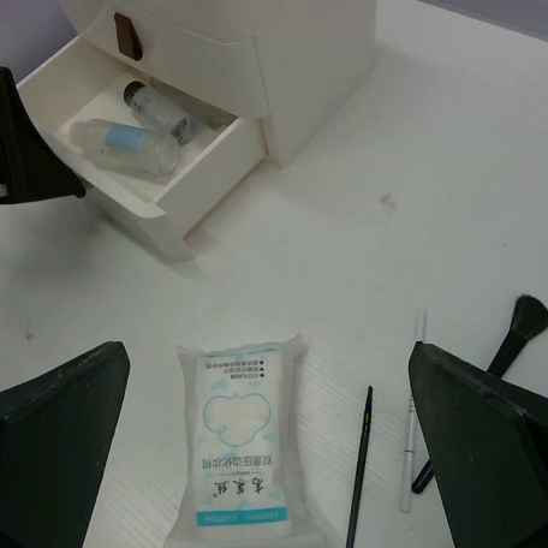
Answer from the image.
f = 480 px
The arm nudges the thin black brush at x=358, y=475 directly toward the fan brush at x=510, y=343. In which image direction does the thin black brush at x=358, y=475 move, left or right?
right
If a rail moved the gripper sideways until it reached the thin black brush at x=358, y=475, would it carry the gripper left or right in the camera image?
right
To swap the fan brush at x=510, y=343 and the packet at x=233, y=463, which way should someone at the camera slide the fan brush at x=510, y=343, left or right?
left
